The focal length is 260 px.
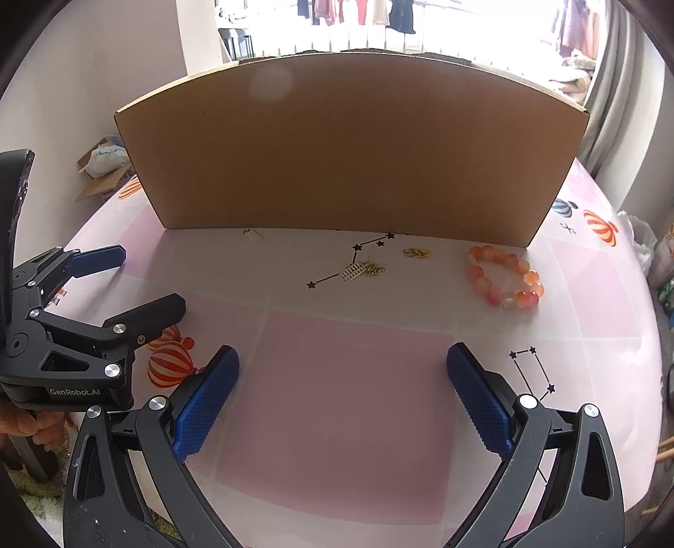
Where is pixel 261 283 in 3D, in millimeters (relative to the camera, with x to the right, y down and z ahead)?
(-49, 2, 151)

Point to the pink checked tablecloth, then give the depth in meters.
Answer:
[350,405], 0.106 meters

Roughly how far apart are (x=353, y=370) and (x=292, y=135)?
0.124m

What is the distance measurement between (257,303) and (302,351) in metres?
0.040

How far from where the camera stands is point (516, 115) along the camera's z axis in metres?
0.093

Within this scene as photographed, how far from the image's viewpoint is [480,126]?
10.4cm

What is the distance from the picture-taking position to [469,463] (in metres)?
0.083

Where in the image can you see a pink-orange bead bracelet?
[506, 276]

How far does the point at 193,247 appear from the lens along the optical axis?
0.573ft

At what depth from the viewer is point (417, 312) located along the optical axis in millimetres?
136

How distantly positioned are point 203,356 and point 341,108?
0.478ft

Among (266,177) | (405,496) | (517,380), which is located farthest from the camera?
(266,177)

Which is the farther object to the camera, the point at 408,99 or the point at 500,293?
the point at 500,293

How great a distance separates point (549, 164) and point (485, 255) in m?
0.077

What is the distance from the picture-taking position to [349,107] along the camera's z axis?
10.8 cm

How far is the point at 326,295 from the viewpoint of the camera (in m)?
0.144

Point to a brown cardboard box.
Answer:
(350, 148)

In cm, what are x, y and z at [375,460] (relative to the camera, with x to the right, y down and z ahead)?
(1.3, 7.4, 8.9)

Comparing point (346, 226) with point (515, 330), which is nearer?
point (515, 330)

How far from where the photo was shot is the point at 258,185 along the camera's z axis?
153 mm
